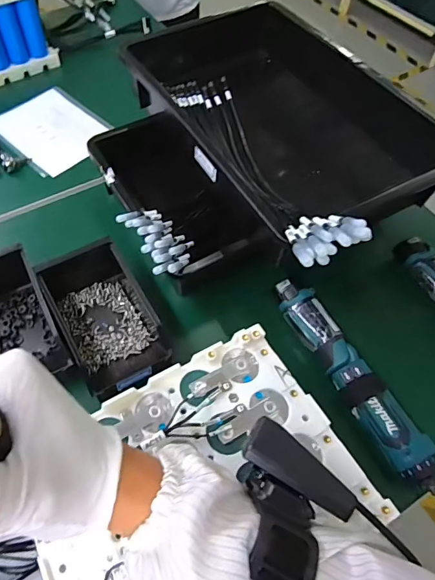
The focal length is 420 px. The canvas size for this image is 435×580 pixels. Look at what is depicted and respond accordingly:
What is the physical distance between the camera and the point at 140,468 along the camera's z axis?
0.226 meters

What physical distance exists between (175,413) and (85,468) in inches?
5.83

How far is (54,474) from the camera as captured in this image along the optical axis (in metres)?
0.172

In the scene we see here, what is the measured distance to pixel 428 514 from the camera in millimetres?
1155

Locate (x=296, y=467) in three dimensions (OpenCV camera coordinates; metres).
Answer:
(0.047, 0.109, 0.264)

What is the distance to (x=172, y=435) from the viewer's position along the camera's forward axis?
0.324 m

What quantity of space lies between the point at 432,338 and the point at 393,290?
0.079 meters

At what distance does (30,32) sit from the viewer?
77.1 centimetres

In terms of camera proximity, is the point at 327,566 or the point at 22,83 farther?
the point at 22,83

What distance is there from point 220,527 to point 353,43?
275.5cm

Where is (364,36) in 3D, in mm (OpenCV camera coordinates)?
(792, -1400, 2392)

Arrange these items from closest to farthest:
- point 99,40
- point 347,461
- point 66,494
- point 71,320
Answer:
point 66,494 → point 347,461 → point 71,320 → point 99,40

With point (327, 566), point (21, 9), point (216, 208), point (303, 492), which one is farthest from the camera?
point (21, 9)

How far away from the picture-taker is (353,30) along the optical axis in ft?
7.965

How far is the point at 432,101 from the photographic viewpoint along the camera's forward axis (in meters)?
2.374

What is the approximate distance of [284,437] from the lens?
271mm

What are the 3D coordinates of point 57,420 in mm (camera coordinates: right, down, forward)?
(-75, 61, 188)

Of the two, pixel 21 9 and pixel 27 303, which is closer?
pixel 27 303

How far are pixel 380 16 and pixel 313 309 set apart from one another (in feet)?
8.177

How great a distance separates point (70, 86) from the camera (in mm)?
787

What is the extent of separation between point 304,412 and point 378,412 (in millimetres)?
155

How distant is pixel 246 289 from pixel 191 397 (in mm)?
247

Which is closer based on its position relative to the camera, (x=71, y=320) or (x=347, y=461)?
(x=347, y=461)
